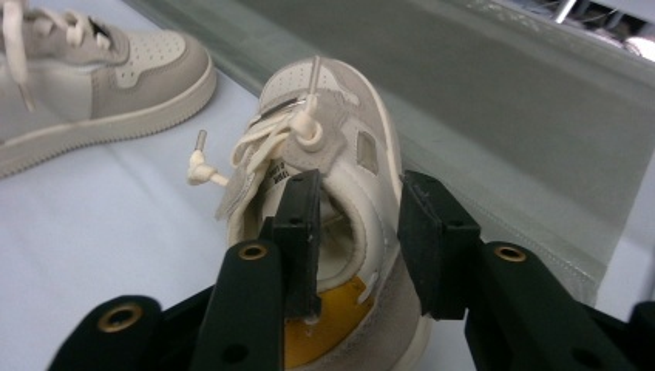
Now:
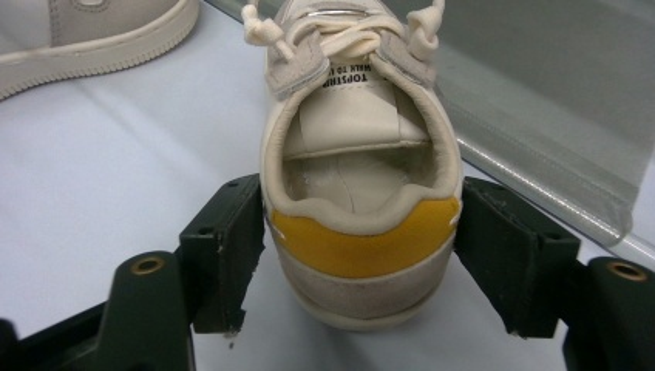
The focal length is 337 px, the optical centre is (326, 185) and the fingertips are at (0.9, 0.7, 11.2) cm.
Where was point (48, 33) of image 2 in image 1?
[89, 110]
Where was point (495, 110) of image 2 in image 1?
[474, 184]
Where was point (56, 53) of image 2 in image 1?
[93, 124]
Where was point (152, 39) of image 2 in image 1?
[173, 110]
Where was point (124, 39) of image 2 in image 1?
[150, 112]
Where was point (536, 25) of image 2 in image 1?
[522, 101]
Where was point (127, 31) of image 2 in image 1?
[153, 105]
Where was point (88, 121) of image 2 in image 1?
[113, 180]
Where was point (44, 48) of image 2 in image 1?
[84, 121]
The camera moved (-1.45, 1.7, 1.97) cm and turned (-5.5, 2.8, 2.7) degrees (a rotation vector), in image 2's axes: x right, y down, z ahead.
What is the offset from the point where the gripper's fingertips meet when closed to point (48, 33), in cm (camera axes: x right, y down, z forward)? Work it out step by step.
Same point in image 1: (89, 110)
Lens distortion: small
Corrected for the turn = (89, 110) rotated by (5.5, -2.8, -2.7) degrees = (53, 84)
Parallax in y = 84 - 33 = 51 px
Pixels from centre = 84 - 185 = -101 px
Depth = (focal length · move down - pixels from centre · move ahead) / parallax = (337 · 1.7 - (-101) · 1.97) / 51 = (572.9 - (-198.97)) / 51 = 771.87 / 51 = 15.1 cm
Right of the camera ≈ -12.6 cm
Down from the camera ≈ -6.9 cm
From the fingertips = (right, down, depth) - fingertips = (-12.6, -6.9, 15.1) - (0.9, 0.7, 11.2) = (-13.5, -7.6, 3.9) cm
Would the fingertips close on that exact spot? no
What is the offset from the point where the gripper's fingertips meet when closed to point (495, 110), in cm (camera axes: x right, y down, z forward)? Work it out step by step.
Same point in image 1: (474, 184)
Lens distortion: small
Corrected for the turn = (474, 184) rotated by (5.5, -2.8, -2.7) degrees = (455, 145)
Parallax in x = 455 - 495 = -40 px
Pixels from centre = 455 - 326 = 129 px
Depth = (focal length · move right - pixels from centre · move ahead) / parallax = (337 · (-1.45) - 129 · 1.97) / (-40) = (-488.65 - 254.13) / (-40) = -742.78 / (-40) = 18.6 cm
Right of the camera = (x - centre x) · depth / focal length = (495 - 326) · 18.6 / 337 = 9.3 cm
Down from the camera = (y - centre y) · depth / focal length = (110 - 185) · 18.6 / 337 = -4.1 cm
From the fingertips = (right, down, depth) - fingertips = (9.3, -4.1, 18.6) - (0.9, 0.7, 11.2) = (8.4, -4.8, 7.4) cm
Would the fingertips close on that exact spot? no
